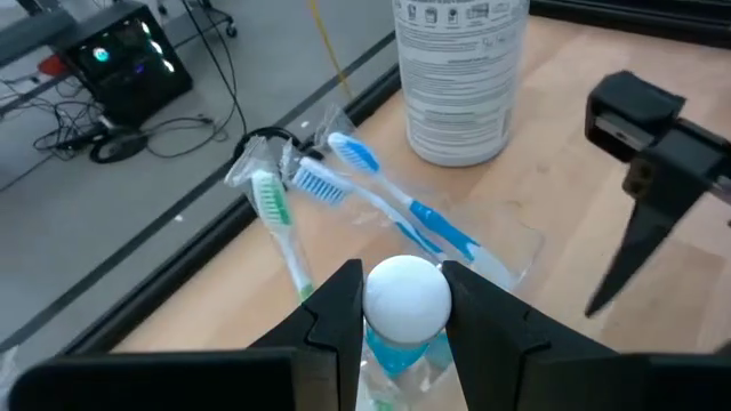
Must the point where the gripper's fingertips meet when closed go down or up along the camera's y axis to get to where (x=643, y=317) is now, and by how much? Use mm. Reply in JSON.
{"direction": "down", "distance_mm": 57}

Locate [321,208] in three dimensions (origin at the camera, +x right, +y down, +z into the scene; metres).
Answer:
(-0.046, -0.001, 0.365)

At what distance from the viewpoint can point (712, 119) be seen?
352 mm

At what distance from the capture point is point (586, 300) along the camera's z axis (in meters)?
0.27

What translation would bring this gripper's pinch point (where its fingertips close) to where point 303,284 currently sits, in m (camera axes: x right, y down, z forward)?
(-0.044, 0.020, 0.081)

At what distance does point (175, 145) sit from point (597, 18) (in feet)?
6.37

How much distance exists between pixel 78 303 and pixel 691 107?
183.5cm

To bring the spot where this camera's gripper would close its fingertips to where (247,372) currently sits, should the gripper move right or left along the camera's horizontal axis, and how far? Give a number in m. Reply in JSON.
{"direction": "left", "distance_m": 0.022}

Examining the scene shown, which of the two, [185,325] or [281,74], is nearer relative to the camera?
[185,325]

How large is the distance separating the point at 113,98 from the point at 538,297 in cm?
234.9

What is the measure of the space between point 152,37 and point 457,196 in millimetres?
2253

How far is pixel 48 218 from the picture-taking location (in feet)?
5.68

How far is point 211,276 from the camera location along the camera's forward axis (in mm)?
336

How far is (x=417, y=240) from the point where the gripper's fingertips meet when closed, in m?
0.12

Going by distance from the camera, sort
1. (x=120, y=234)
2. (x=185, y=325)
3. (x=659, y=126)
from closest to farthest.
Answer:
(x=659, y=126)
(x=185, y=325)
(x=120, y=234)

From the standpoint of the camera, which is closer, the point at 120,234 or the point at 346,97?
the point at 120,234

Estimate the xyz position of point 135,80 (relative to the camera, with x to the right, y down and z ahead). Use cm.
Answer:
(-127.6, -70.5, 200.6)

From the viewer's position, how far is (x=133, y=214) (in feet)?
5.43

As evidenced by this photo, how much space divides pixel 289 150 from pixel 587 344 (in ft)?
0.50

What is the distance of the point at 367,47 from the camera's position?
7.154ft

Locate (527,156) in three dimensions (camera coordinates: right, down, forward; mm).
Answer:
(156, -51, 362)

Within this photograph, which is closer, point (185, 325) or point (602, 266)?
point (602, 266)

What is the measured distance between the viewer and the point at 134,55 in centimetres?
195.1

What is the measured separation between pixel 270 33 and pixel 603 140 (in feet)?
8.85

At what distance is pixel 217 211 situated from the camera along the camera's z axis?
157.3 centimetres

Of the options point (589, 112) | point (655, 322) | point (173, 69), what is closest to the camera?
point (589, 112)

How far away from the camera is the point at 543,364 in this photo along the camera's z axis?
0.06 metres
